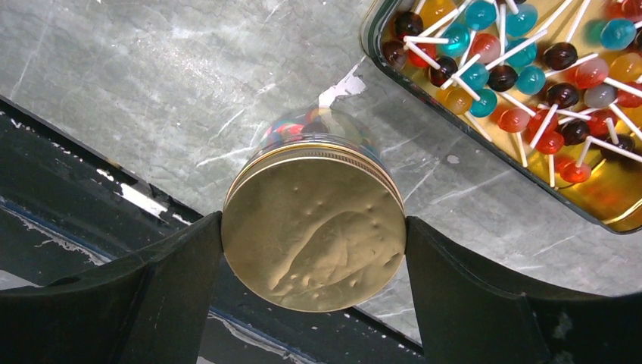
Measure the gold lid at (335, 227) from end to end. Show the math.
Real size ~ 7.8 cm
Edges: (222, 227), (404, 227)
Apparent size = 404 - 222 = 182 px
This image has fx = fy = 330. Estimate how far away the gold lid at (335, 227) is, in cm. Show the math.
Depth = focal length * real size / apparent size = 330 * 7.8 / 182 = 14.1 cm
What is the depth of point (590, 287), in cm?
25.6
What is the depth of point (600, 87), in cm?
17.2
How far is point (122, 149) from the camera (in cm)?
20.2
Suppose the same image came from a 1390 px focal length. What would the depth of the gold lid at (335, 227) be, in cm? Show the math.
Depth = focal length * real size / apparent size = 1390 * 7.8 / 182 = 59.6 cm
